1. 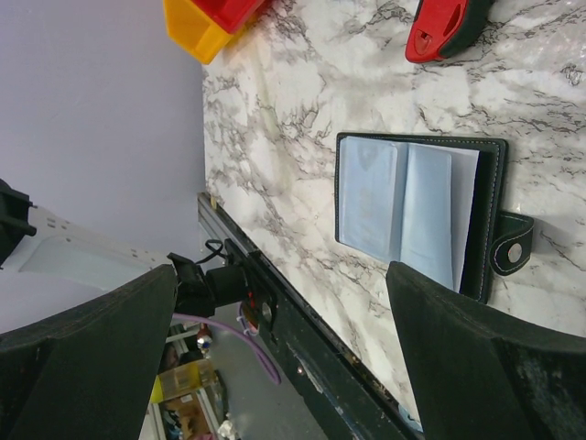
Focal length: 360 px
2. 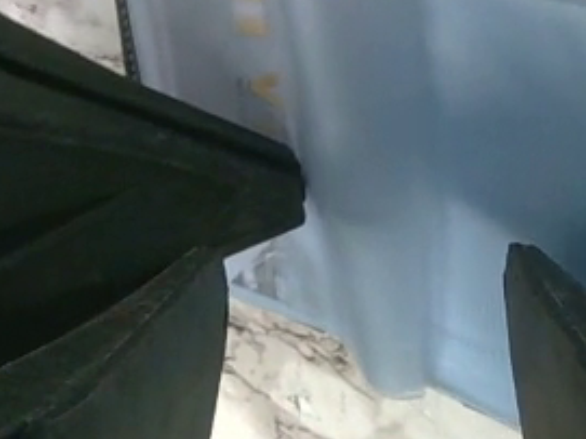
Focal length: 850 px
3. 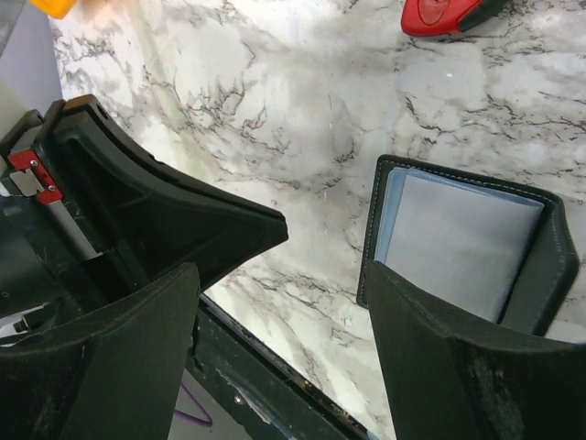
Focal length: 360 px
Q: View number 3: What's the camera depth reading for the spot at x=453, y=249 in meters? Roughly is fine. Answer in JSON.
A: {"answer_m": 0.18}
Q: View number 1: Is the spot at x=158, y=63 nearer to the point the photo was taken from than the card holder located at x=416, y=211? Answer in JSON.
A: {"answer": false}
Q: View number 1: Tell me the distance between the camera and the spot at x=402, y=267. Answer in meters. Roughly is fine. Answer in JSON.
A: {"answer_m": 0.13}
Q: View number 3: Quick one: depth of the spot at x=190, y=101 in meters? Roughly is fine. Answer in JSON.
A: {"answer_m": 0.31}
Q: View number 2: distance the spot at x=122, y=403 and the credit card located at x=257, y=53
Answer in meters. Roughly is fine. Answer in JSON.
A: {"answer_m": 0.10}
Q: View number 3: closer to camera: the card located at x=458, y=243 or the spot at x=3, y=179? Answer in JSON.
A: {"answer": "spot at x=3, y=179"}
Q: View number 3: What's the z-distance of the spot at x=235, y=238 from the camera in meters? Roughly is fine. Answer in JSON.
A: {"answer_m": 0.19}
